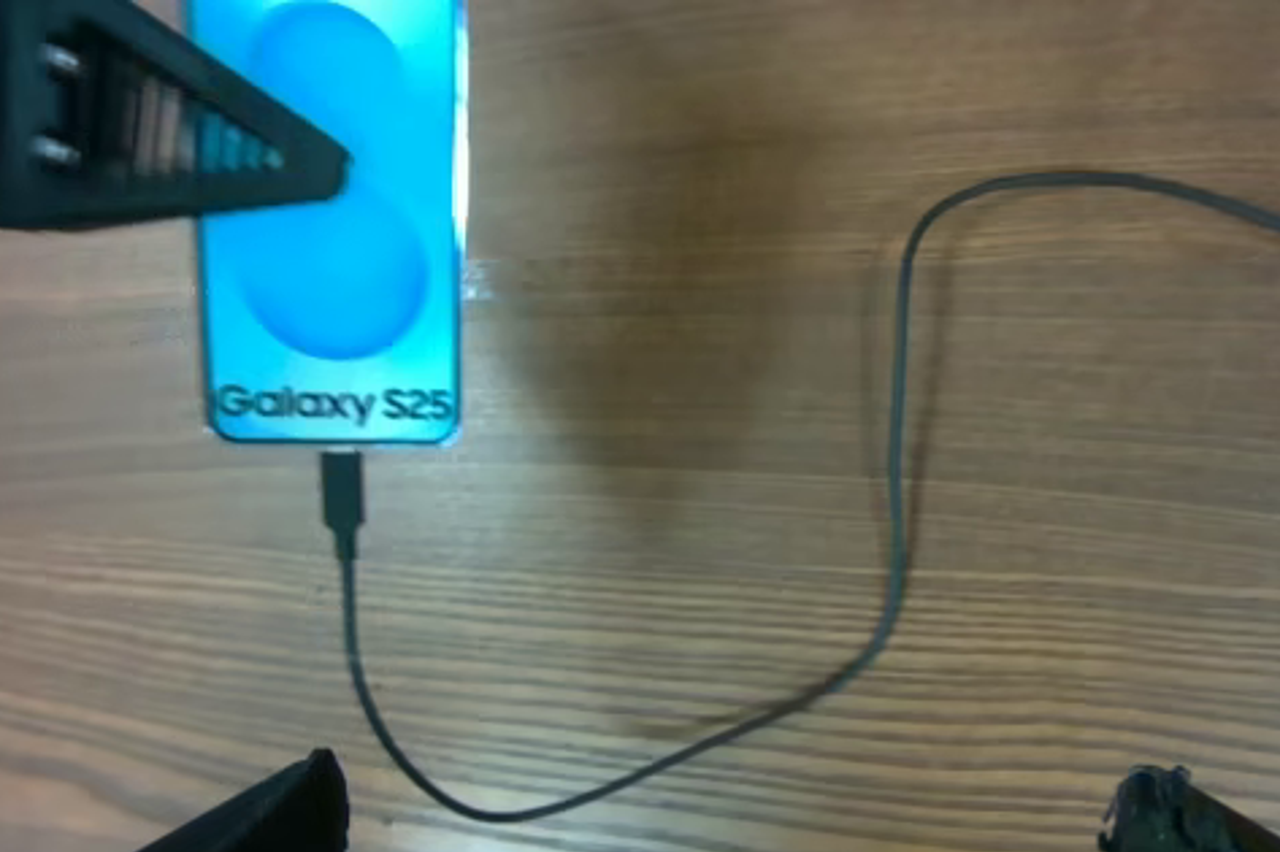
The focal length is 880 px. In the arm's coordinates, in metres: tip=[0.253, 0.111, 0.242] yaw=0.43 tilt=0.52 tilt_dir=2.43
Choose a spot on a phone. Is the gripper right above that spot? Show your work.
Phone: at (326, 274)
Where the gripper would land: (885, 601)
Offset right in the picture: about -0.145 m
Offset up in the picture: about 0.098 m
Picture right, in the arm's axes = (cos(yaw), sin(yaw)) = (cos(0.43), sin(0.43)) = (0.909, 0.417)
Picture up, in the arm's axes = (-sin(yaw), cos(yaw)) = (-0.417, 0.909)
Move = offset right * picture right + offset up * picture up = -0.145 * (0.909, 0.417) + 0.098 * (-0.417, 0.909) = (-0.173, 0.029) m
Goal = tip + move = (0.253, 0.111) + (-0.173, 0.029) = (0.080, 0.140) m
Length of the move = sqrt((-0.173)^2 + 0.029^2) = 0.175 m
Lined up (within 0.02 m)? 0.175 >= 0.02, so no
